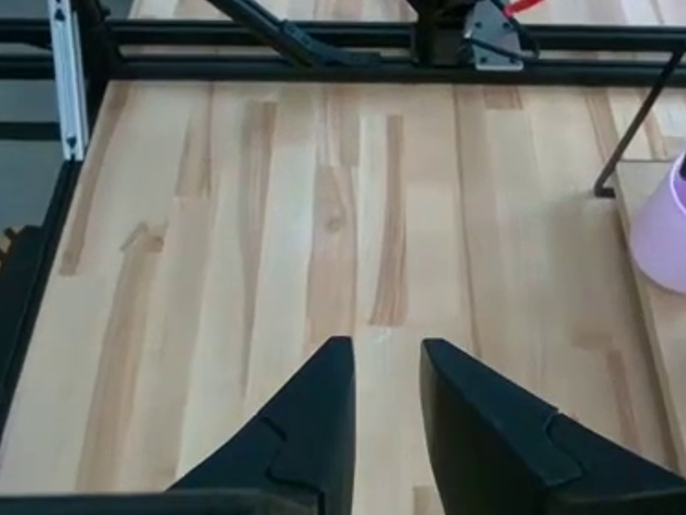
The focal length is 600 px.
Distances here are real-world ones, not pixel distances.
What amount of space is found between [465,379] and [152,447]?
42.6 centimetres

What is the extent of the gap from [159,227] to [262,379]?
179 millimetres

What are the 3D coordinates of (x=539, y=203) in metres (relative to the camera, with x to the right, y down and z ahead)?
(0.187, -0.051, 0.571)

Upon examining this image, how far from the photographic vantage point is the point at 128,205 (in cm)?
57.2

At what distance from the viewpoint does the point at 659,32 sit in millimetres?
660

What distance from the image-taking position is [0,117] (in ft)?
5.881

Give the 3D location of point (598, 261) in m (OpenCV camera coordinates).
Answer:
(0.230, 0.003, 0.539)

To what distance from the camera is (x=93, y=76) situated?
0.628 meters

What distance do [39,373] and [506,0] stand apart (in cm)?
61.2

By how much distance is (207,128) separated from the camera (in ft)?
2.029

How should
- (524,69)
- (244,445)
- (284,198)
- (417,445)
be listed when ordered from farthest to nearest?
(524,69), (284,198), (417,445), (244,445)

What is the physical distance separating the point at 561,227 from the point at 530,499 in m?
0.528

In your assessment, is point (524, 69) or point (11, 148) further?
point (11, 148)

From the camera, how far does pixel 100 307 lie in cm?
51.9

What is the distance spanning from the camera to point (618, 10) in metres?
0.694

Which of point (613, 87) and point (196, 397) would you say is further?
point (613, 87)

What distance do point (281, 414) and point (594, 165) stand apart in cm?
59.0

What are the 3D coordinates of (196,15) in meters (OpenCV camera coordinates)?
(-0.168, -0.278, 0.691)

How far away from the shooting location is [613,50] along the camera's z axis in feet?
2.165

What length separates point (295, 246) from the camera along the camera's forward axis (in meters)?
0.549

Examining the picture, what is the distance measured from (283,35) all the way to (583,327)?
399 mm

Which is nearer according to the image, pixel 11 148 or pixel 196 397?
pixel 196 397

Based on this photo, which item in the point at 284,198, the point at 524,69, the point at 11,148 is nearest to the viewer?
the point at 284,198
